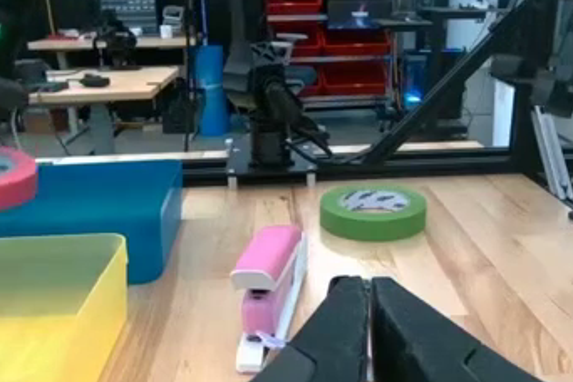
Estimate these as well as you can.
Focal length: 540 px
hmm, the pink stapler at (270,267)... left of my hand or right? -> left
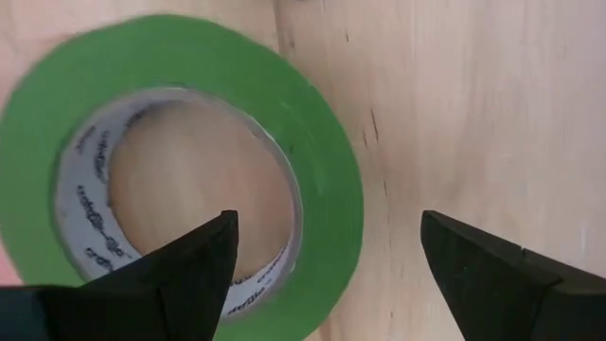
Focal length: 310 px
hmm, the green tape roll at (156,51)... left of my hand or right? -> left
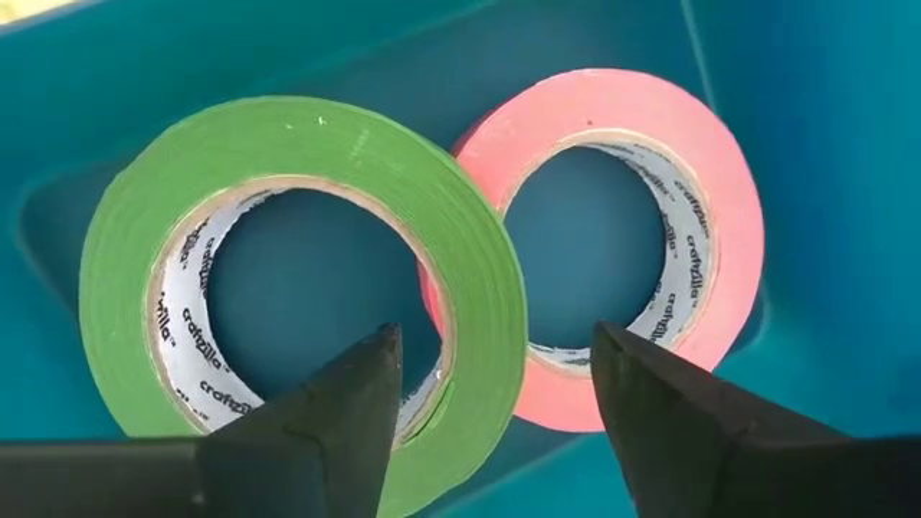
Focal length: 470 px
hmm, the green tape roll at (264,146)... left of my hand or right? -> left
